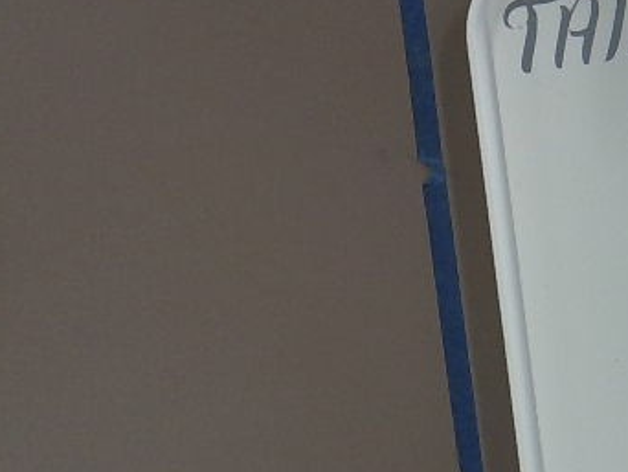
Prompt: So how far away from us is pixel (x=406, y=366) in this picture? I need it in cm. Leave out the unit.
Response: 35

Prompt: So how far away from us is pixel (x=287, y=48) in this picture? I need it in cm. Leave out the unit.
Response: 35

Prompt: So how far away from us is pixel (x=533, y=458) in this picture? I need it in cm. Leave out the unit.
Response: 35

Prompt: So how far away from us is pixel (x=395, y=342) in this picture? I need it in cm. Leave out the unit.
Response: 35

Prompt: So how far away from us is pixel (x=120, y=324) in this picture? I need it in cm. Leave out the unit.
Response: 36

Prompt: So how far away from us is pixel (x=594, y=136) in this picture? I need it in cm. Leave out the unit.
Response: 34

